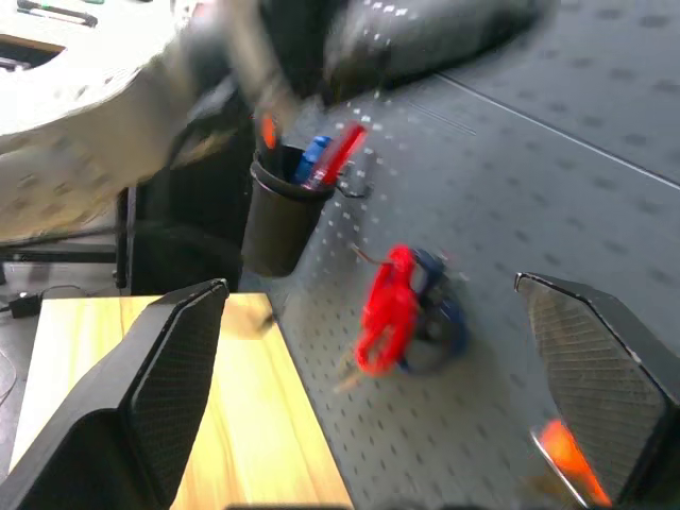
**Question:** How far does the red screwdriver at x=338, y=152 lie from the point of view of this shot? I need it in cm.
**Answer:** 37.3

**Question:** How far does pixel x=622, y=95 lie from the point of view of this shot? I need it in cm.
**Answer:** 21.0

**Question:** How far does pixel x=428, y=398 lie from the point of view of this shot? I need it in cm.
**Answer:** 31.1

